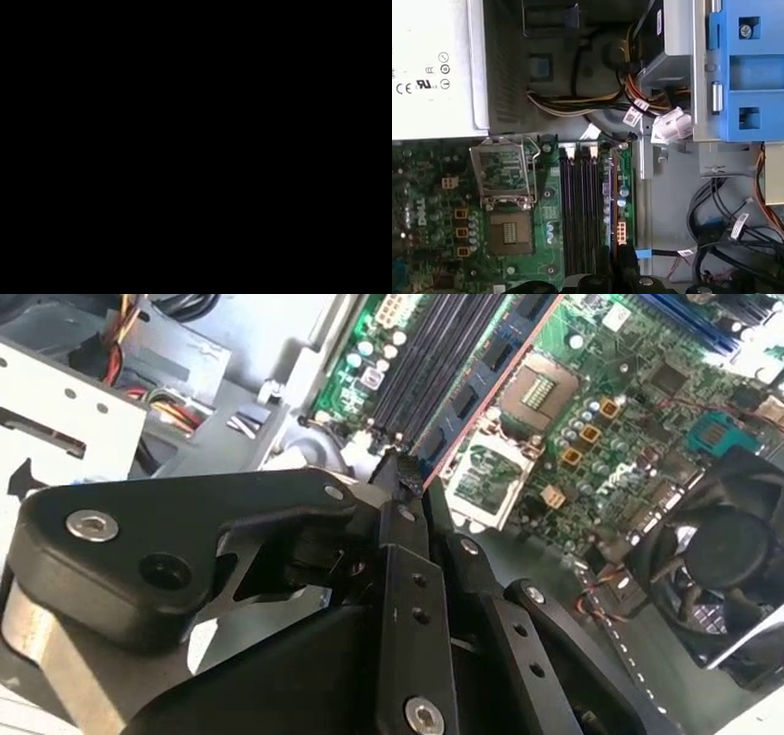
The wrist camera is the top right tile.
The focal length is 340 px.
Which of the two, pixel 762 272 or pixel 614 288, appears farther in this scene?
pixel 762 272

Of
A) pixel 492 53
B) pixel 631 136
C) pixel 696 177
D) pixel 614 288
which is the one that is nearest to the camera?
pixel 614 288

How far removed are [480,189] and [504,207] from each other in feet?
0.096

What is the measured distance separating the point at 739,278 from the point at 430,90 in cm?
31.3

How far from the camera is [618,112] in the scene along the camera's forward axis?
1.086ft

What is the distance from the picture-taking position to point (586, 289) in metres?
0.109

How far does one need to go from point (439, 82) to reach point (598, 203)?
7.37 inches

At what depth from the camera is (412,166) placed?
12.62 inches

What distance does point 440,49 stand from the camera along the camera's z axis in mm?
174

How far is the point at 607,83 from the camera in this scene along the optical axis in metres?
0.327

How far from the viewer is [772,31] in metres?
0.163

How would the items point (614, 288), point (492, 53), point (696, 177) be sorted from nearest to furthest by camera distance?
point (614, 288) → point (492, 53) → point (696, 177)

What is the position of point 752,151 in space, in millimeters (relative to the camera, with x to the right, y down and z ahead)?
(135, 3, 278)

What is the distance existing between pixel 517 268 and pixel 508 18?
0.227 metres

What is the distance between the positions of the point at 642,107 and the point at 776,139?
0.135m

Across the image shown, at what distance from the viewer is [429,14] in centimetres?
17.3

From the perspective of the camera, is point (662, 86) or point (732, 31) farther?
point (662, 86)

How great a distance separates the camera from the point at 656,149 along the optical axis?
1.098ft

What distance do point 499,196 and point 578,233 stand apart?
0.267ft

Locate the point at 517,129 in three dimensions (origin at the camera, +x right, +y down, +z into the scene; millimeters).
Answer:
(-53, -13, 252)

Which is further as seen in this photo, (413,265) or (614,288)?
(413,265)

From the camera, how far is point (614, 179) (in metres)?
0.318

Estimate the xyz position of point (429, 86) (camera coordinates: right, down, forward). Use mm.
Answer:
(-82, -31, 175)
